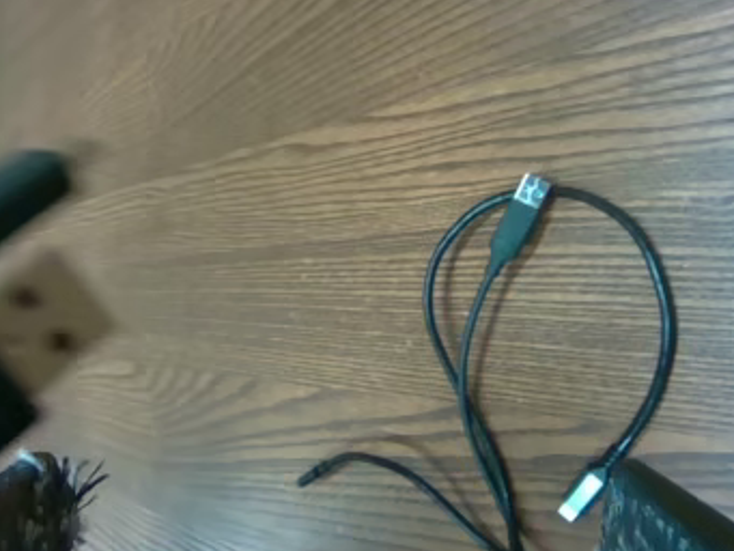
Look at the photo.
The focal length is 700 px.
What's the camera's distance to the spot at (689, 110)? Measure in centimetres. 27.4 cm
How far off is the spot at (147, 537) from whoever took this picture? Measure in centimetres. 59.6 cm
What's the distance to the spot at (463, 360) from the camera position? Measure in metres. 0.352 m
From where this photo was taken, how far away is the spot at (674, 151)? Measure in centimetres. 27.9 cm
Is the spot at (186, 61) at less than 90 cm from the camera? yes
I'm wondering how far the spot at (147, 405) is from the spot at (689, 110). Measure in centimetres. 48.9 cm
